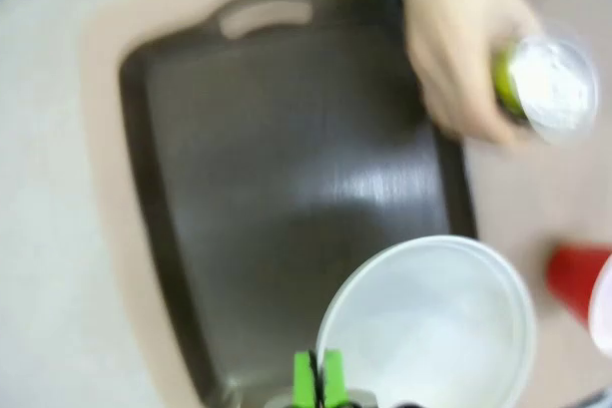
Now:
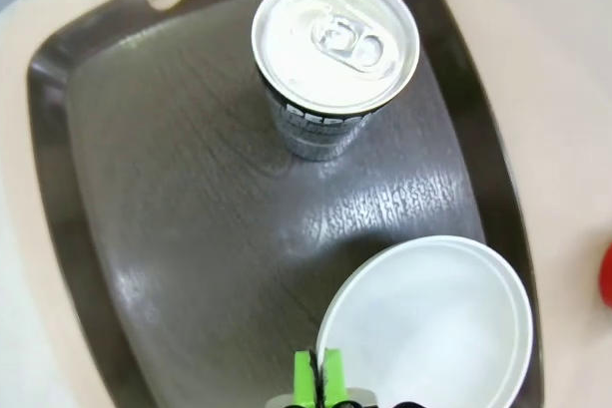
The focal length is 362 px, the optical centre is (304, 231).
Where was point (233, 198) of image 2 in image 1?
[274, 177]
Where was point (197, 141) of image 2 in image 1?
[252, 136]
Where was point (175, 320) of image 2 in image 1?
[224, 259]
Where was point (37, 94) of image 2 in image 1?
[129, 85]
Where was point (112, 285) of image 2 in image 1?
[179, 231]
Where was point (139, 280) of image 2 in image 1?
[201, 229]
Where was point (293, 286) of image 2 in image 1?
[309, 242]
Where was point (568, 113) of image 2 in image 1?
[531, 138]
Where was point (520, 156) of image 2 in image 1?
[484, 167]
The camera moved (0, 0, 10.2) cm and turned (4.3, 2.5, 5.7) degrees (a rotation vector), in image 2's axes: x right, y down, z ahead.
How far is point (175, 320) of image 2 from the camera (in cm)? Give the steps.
Same point in image 1: (224, 259)
Lens distortion: too large to triangulate
Estimated depth ≈ 22.0 cm
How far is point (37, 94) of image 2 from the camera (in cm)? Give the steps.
Same point in image 1: (129, 85)
Lens distortion: too large to triangulate
Estimated depth ≈ 19.3 cm
